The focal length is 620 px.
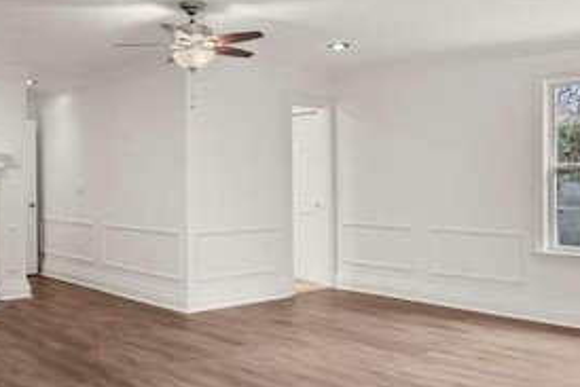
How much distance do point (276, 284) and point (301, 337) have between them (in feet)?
5.64

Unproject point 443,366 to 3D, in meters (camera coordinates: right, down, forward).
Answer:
(1.05, 1.21, 4.48)

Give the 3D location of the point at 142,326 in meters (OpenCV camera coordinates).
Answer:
(-1.33, 1.19, 5.48)

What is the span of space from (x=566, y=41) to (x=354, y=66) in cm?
221

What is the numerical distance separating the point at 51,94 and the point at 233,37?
4.70 meters

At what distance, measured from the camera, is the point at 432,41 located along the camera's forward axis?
588cm

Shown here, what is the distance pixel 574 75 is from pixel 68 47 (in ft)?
15.2

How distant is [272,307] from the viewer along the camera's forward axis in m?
6.44

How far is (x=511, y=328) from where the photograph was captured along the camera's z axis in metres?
5.66

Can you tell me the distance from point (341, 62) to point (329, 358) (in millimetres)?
3490

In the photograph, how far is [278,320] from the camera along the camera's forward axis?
586 centimetres

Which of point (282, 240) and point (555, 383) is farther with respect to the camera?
point (282, 240)

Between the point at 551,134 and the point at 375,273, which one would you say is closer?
the point at 551,134

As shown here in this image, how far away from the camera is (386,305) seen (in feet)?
21.7

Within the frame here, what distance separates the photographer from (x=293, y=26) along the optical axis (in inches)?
207

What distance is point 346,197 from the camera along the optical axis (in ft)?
24.8

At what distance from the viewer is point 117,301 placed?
6624 mm

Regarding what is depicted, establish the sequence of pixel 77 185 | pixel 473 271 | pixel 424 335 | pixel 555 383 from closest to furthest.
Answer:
pixel 555 383 < pixel 424 335 < pixel 473 271 < pixel 77 185

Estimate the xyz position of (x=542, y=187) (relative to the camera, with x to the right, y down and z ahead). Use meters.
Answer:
(2.32, -0.06, 6.01)

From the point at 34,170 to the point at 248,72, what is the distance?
11.7 feet

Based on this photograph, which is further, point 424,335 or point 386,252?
point 386,252

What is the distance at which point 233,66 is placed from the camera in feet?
21.4

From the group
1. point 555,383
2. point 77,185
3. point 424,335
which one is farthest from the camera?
point 77,185
